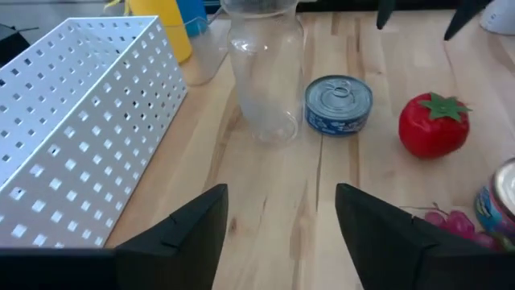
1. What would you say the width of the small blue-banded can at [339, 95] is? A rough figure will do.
78 millimeters
